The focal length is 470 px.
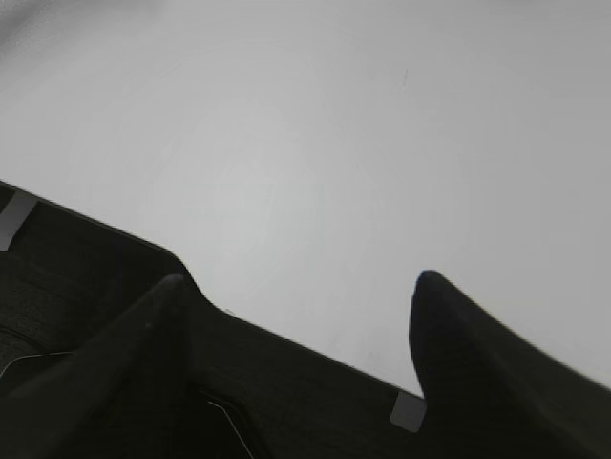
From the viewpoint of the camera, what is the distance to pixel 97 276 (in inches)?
40.25

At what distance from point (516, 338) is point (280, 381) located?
37.27 inches

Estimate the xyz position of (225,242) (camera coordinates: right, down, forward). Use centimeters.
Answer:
(-5.7, 2.1, 32.7)

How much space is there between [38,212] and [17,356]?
0.318m

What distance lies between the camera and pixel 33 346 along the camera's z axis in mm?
969

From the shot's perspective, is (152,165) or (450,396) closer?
(450,396)

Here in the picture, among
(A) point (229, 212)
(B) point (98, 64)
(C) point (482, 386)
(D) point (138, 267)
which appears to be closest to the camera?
(C) point (482, 386)

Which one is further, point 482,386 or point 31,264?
point 31,264

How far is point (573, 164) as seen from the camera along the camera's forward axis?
1.141ft

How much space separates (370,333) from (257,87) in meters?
0.210

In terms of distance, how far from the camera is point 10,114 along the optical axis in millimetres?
370

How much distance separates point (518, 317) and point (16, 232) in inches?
43.08

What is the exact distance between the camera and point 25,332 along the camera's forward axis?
3.213 feet

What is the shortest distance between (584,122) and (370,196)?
17.7cm

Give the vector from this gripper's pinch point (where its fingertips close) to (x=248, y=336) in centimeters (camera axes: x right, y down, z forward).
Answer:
(-12.5, 24.1, 88.6)

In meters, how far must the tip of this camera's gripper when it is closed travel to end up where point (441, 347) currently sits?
0.037

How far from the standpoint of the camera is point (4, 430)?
0.201 feet

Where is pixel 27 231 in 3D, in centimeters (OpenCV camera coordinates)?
(-63.2, 4.5, 106.5)

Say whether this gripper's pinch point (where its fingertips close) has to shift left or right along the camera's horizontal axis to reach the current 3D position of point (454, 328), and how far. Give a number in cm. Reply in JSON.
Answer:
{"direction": "right", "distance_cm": 3.0}

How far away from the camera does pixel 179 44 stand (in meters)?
0.395

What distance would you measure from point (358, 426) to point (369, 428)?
0.075 ft

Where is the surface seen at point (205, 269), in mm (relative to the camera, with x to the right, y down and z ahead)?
(-70, 39, 320)

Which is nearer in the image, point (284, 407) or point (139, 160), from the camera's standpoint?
point (139, 160)

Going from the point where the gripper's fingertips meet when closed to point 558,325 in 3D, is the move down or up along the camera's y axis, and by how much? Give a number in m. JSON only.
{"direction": "down", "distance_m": 0.047}

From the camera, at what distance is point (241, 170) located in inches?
13.73

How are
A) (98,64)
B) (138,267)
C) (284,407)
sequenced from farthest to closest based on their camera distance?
(138,267)
(284,407)
(98,64)

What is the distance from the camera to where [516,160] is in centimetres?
35.0
